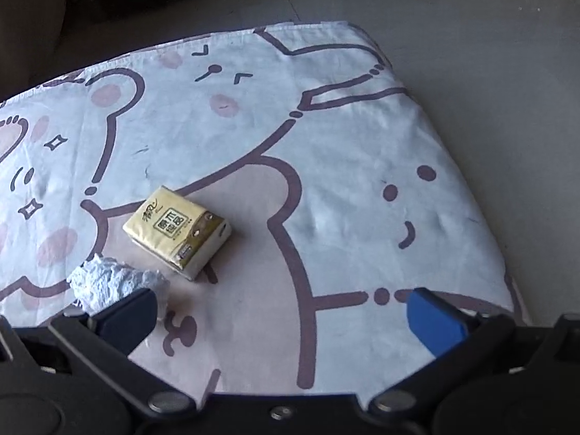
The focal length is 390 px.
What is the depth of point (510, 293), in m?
0.269
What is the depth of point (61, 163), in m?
0.386
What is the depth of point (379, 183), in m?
0.333
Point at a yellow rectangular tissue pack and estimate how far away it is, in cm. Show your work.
Position in the image: (169, 225)
Edge pixels: (158, 257), (195, 203)
Size in the image = sqrt((195 - 158)^2 + (257 - 203)^2) = 65 px
Physical size: about 5.2 cm
Distance = focal length * physical size / size in the image = 390 * 5.2 / 65 = 31.2 cm
